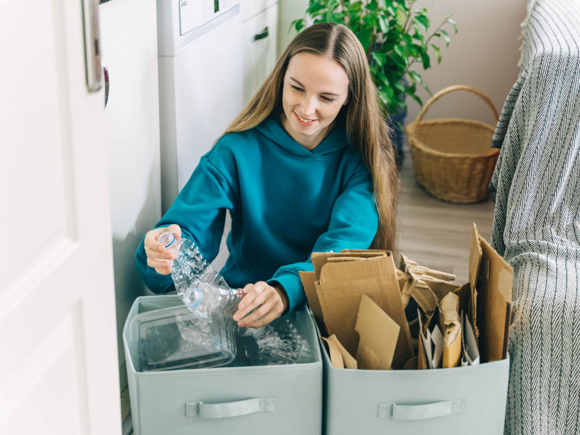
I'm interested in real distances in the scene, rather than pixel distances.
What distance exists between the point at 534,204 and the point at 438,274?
0.95 ft

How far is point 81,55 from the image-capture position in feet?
2.44

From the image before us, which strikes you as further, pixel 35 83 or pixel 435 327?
pixel 435 327

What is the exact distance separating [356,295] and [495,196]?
2.38 ft

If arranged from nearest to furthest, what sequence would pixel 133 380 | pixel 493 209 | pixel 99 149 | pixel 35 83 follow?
pixel 35 83 → pixel 99 149 → pixel 133 380 → pixel 493 209

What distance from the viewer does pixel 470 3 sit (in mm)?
2939

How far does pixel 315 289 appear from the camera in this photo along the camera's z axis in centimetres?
129

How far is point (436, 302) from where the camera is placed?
4.41 feet

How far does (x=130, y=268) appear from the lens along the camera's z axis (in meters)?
1.46

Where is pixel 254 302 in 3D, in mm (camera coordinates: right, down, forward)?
(-67, 160, 1304)

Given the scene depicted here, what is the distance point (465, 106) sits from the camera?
10.2 ft

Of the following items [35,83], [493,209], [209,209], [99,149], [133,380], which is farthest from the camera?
[493,209]

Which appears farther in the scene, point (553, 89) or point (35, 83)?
point (553, 89)

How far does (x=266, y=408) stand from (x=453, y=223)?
1.49 metres

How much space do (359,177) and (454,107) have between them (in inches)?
68.3

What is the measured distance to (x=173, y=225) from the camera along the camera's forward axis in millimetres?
1377

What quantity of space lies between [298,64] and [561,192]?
25.6 inches

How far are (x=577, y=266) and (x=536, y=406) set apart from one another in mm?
295

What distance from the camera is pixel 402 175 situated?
9.70ft

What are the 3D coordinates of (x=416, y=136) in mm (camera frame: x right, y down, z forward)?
(529, -340, 2875)

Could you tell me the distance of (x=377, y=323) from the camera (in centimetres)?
123

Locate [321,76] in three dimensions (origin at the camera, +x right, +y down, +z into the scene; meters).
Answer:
(0.07, -0.29, 1.42)

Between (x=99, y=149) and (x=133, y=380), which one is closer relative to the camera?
(x=99, y=149)
